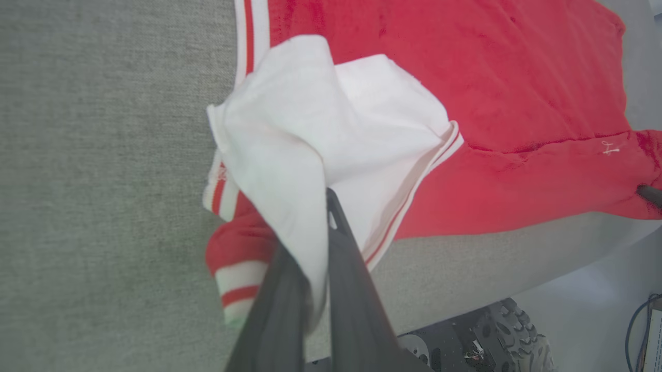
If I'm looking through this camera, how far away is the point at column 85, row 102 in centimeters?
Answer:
~10.5 cm
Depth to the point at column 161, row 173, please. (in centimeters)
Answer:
~11.5 cm
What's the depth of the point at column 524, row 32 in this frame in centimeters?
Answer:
~20.9 cm
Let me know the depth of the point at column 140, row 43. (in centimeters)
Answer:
~11.3 cm
